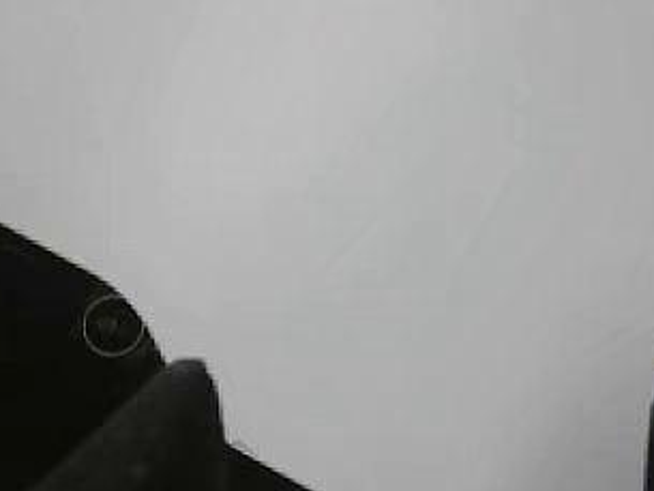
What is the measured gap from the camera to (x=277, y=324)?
12.52 inches

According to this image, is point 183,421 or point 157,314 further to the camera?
point 157,314

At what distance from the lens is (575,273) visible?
30.9cm

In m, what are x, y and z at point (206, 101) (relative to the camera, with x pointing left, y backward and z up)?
(0.036, -0.327, 0.044)

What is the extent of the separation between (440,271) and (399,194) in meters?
0.027

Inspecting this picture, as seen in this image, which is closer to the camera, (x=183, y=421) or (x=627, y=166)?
(x=183, y=421)

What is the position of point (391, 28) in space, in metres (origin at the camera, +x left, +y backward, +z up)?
(-0.020, -0.323, 0.067)

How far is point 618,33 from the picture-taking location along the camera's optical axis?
0.315 meters

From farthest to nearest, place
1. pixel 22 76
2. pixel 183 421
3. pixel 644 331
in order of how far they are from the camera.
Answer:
pixel 22 76
pixel 644 331
pixel 183 421

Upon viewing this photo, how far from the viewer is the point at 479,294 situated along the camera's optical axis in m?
0.312

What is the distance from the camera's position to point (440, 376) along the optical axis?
12.24 inches

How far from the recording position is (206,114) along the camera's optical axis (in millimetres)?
327

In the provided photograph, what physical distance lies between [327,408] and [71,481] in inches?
8.75

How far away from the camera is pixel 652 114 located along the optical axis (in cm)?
31.1

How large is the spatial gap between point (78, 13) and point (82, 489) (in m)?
0.264

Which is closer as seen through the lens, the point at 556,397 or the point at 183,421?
the point at 183,421

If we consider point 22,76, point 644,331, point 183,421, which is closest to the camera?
point 183,421

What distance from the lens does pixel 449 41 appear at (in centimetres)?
32.1

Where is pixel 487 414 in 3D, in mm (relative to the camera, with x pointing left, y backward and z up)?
(-47, -308, -50)

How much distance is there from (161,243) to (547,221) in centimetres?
11.6

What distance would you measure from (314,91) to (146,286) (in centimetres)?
7.7

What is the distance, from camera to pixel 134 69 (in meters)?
0.331

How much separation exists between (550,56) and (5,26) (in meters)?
0.167
